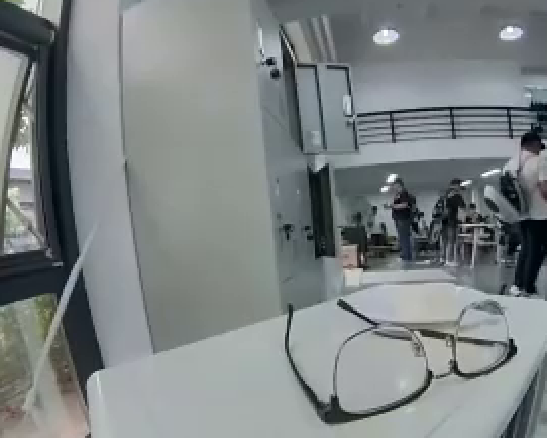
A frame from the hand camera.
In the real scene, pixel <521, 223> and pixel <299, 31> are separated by 4.9 metres, point to point.
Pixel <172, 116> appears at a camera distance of 0.8 metres.
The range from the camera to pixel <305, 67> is 1.3 metres.
